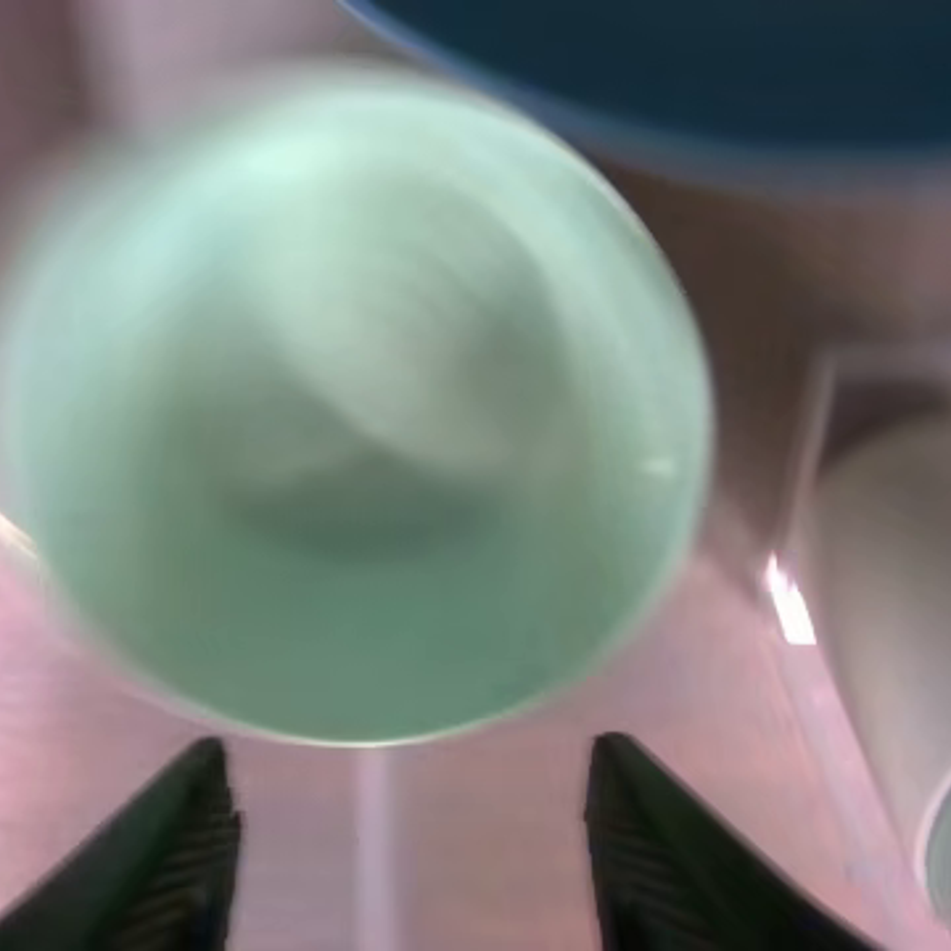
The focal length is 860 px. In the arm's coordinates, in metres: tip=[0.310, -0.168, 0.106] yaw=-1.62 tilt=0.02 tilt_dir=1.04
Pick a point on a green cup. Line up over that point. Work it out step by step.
Green cup: pixel (344, 384)
Spot straight below the gripper: (426, 416)
Gap right in the picture ≈ -0.018 m
Gap up in the picture ≈ 0.008 m
Picture right, in the arm's axes = (cos(yaw), sin(yaw)) = (cos(-1.62), sin(-1.62)) = (-0.049, -0.999)
Picture up, in the arm's axes = (-sin(yaw), cos(yaw)) = (0.999, -0.049)
Move = gap right · picture right + gap up · picture up = -0.018 · (-0.049, -0.999) + 0.008 · (0.999, -0.049) = (0.009, 0.018) m
Goal = tip + move = (0.310, -0.168) + (0.009, 0.018) = (0.319, -0.150) m
Length of the move = √(0.009² + 0.018²) = 0.02012 m
Lined up already (within 0.02 m)? 0.02012 ≥ 0.02, so no
